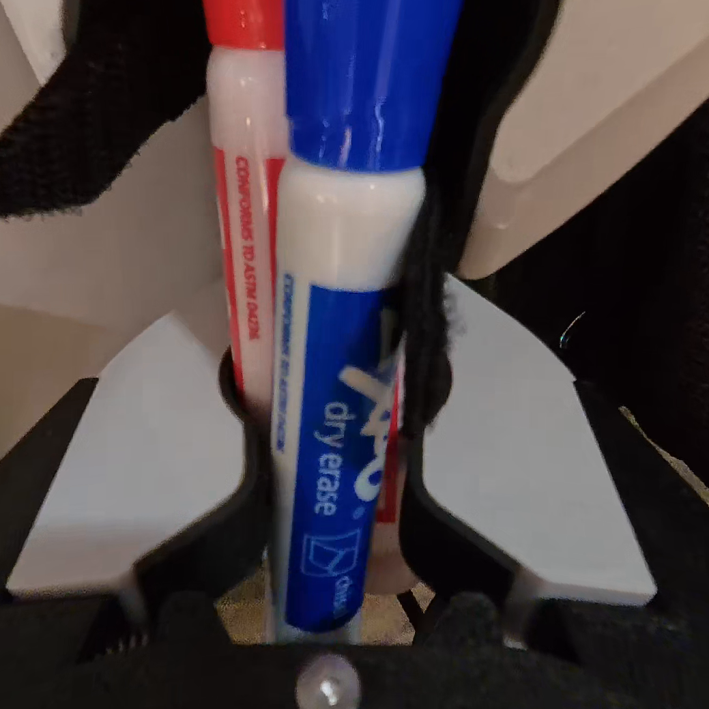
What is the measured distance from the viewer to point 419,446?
81 millimetres

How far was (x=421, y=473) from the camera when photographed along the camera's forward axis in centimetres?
7.8

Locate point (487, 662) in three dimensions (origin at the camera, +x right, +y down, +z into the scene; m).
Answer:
(0.012, 0.029, 0.055)

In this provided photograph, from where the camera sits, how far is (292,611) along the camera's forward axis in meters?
0.095

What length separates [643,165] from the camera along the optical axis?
217 mm

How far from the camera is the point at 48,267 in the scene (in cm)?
13.7

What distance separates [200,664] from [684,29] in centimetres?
7.0

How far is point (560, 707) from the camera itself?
52 mm

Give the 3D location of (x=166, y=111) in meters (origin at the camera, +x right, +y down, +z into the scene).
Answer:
(-0.025, -0.033, 0.070)

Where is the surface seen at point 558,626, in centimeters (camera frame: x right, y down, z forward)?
(2.2, 2.9, 6.3)

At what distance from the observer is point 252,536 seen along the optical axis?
7.8cm

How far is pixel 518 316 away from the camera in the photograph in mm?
298

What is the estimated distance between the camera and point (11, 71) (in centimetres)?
11.2
